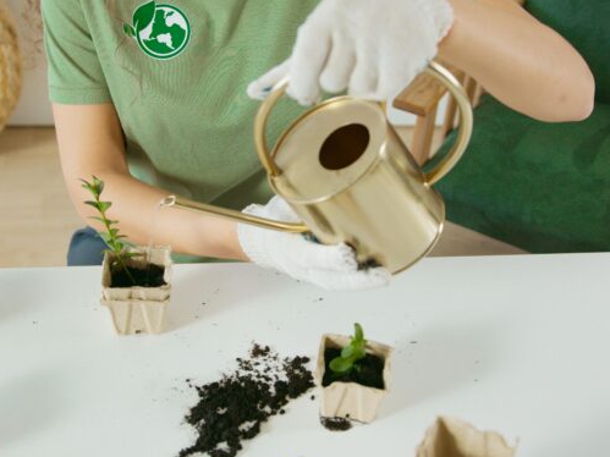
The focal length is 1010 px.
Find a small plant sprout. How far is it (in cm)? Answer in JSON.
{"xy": [109, 226], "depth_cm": 96.6}
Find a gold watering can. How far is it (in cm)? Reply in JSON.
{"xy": [353, 177], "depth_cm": 78.6}
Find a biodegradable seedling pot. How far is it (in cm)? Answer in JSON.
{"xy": [352, 391], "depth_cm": 88.5}
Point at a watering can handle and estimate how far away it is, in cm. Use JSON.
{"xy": [430, 176], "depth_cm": 84.1}
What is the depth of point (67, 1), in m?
1.109
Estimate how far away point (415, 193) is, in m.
0.836
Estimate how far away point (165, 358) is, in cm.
96.8
